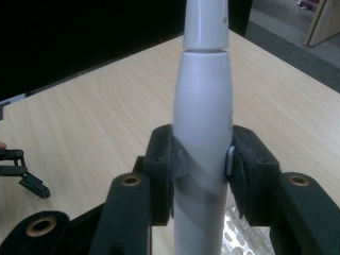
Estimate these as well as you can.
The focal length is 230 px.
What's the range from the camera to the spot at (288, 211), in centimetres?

Approximately 6.0 cm.

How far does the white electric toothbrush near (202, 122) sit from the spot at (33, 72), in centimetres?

Approximately 62.6 cm.

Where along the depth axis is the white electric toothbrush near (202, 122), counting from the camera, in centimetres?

Approximately 8.3 cm.

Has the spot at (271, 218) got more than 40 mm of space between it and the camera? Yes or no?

Yes.

